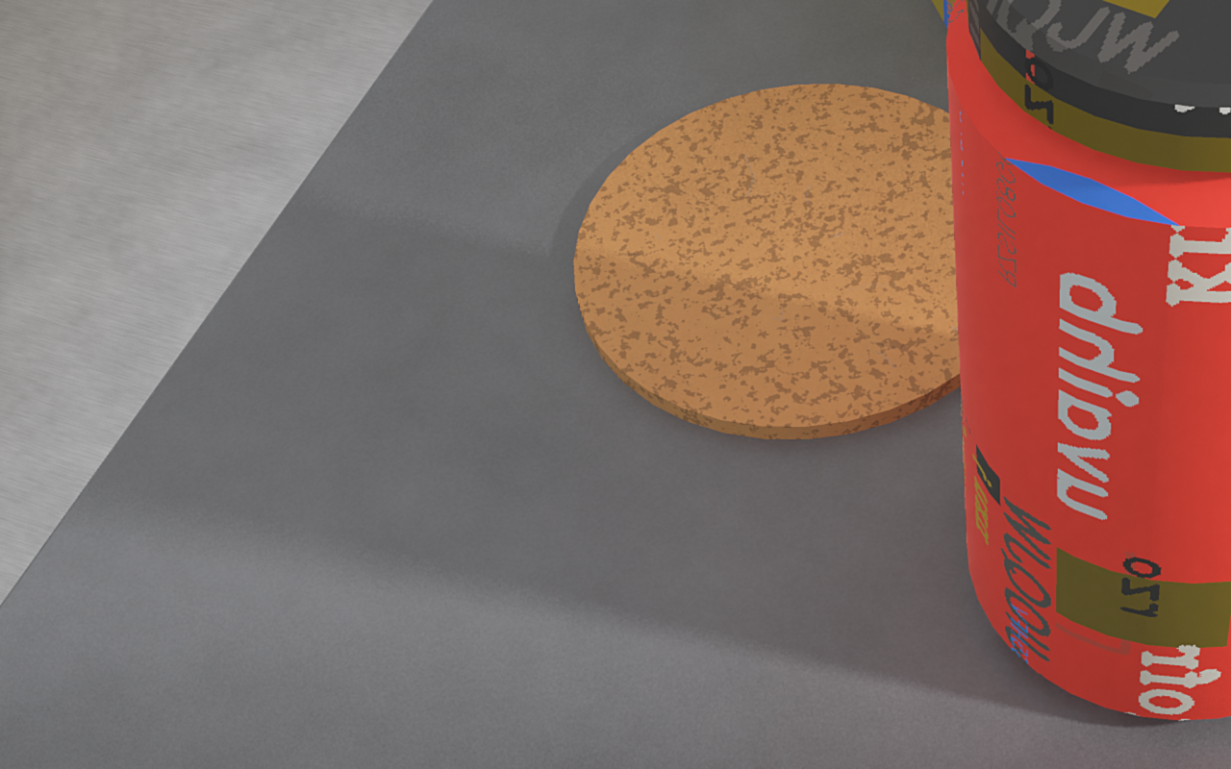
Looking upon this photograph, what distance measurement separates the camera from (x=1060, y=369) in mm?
313

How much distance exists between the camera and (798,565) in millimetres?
408

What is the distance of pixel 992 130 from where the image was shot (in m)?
0.293

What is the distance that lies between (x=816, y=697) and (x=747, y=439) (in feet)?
0.193

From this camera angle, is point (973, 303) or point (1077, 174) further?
point (973, 303)

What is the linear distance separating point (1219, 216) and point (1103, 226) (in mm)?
15

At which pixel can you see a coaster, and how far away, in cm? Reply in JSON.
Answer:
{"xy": [780, 263], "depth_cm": 45.0}

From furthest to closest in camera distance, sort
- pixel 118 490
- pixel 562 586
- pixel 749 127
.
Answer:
pixel 749 127 > pixel 118 490 > pixel 562 586

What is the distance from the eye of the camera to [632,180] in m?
0.471

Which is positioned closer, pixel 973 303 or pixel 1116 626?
pixel 973 303

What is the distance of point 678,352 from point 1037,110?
16.3 centimetres

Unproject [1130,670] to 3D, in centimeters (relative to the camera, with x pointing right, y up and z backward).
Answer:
(8.4, -4.6, -36.2)

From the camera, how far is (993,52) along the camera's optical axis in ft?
0.941

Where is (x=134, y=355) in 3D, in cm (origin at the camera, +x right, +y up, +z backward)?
(-30.6, 1.9, -142.1)

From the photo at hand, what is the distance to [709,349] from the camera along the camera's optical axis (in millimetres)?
438

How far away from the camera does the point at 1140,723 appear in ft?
1.240

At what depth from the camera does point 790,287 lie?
1.461ft
